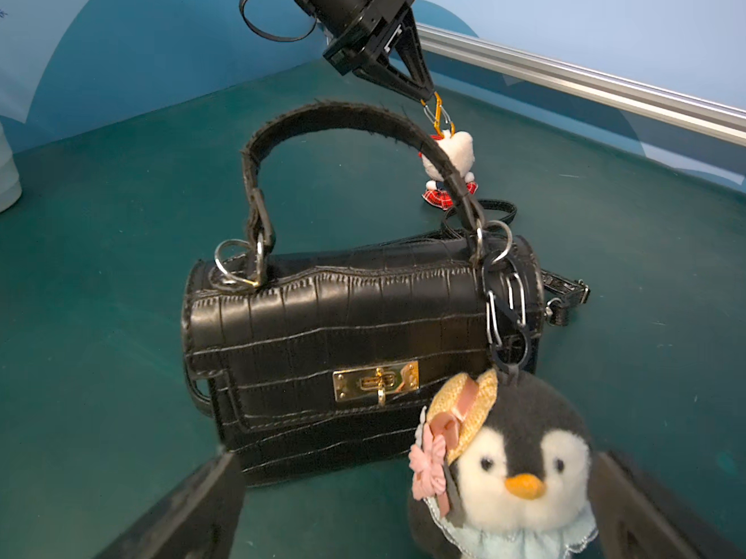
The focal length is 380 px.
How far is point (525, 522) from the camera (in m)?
0.15
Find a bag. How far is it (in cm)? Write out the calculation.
Position in the image: (326, 342)
Endpoints: (187, 383), (474, 199)
Span in pixels = √((474 - 187)² + (383 - 199)²) = 341 px
Physical span ≈ 16.3 cm
Depth = focal length · physical span / span in pixels = 380 · 16.3 / 341 = 18.2 cm
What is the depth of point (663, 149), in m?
0.55
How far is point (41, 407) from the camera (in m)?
0.27
